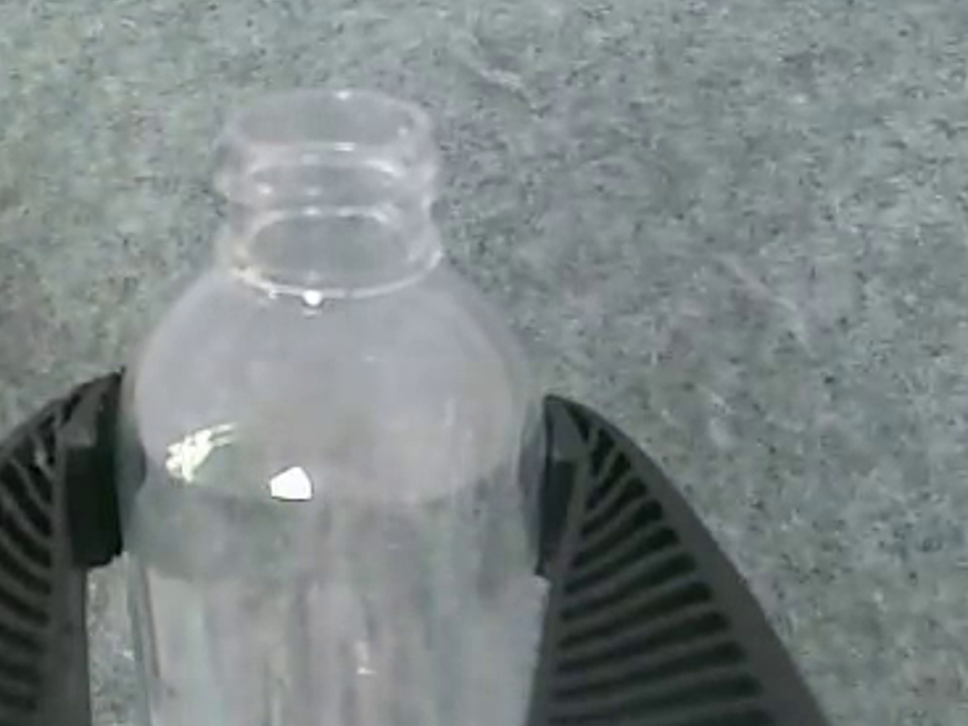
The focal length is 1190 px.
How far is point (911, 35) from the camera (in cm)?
34.8
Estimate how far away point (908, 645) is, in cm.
26.0
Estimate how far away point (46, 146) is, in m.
0.373
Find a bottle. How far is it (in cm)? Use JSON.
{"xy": [331, 465], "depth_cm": 12.5}
